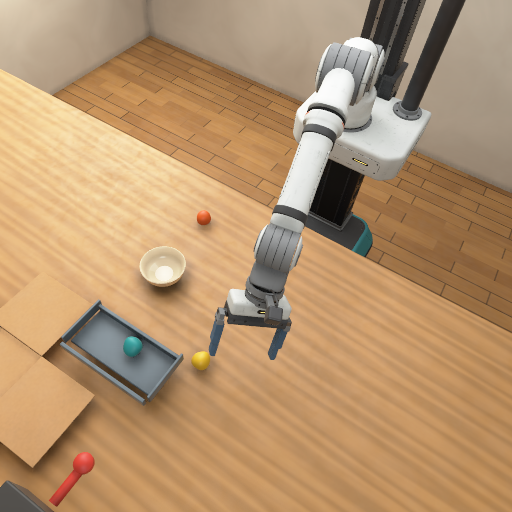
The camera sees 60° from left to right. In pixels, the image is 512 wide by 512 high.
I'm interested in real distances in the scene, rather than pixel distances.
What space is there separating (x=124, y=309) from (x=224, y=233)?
13.06 inches

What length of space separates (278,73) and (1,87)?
5.850ft

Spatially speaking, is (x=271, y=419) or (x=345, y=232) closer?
(x=271, y=419)

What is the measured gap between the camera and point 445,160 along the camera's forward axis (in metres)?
2.613

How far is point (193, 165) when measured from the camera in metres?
2.450

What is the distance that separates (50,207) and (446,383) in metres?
1.094

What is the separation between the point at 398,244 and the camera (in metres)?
2.238

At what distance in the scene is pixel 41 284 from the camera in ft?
3.367

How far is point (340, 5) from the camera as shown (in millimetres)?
2332

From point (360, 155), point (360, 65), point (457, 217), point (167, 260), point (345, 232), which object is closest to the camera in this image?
point (360, 65)

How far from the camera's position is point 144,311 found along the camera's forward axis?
40.91 inches

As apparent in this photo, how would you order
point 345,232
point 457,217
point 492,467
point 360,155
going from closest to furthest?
point 492,467, point 360,155, point 345,232, point 457,217

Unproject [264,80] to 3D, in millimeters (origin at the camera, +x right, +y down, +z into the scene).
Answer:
(56, -1165, 2923)

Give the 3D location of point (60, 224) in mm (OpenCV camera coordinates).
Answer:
(-518, -84, 1167)

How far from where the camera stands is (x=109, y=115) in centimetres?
264.0

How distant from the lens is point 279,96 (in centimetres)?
289.0

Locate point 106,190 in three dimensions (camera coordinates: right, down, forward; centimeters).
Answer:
(-42.5, -18.6, 125.0)

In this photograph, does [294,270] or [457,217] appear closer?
[294,270]

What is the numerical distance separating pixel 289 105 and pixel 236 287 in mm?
2053

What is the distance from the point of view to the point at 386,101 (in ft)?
4.522

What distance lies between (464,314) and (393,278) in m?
0.192

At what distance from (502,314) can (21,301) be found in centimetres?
198.2

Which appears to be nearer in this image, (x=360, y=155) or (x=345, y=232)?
(x=360, y=155)
